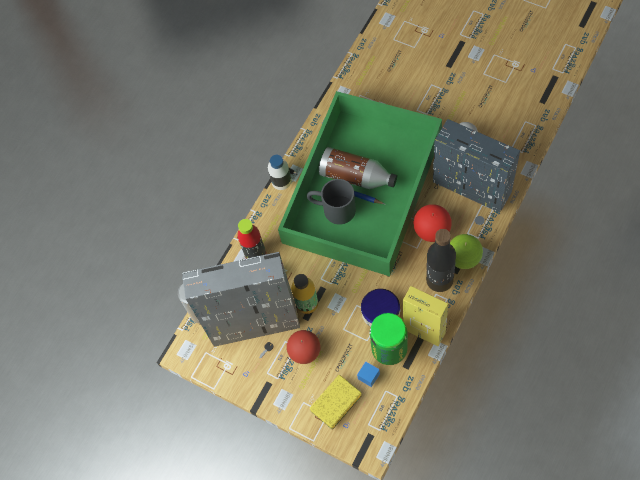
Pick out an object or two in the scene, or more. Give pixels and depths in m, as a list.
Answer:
- bottle [355,169]: 2.162 m

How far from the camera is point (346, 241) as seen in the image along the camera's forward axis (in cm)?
216.1

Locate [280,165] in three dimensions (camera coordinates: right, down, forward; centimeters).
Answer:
(-8.9, -16.8, 215.1)

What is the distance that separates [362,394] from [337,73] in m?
0.82

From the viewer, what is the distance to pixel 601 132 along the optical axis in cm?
322.8

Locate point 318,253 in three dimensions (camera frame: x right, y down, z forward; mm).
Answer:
(-3, 30, 2149)

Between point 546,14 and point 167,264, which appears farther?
point 167,264

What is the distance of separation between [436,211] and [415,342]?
11.45 inches

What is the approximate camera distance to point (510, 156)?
200.2cm

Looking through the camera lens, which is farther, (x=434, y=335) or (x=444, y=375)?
(x=444, y=375)

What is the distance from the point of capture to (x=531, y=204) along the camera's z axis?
3139 millimetres

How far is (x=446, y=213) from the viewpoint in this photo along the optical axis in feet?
6.89

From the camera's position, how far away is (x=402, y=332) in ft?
6.33

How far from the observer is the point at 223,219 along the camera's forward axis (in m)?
3.21

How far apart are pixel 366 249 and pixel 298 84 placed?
1406 mm

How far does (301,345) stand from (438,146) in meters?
0.52

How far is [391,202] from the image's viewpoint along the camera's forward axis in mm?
2192

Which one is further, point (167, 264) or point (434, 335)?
point (167, 264)
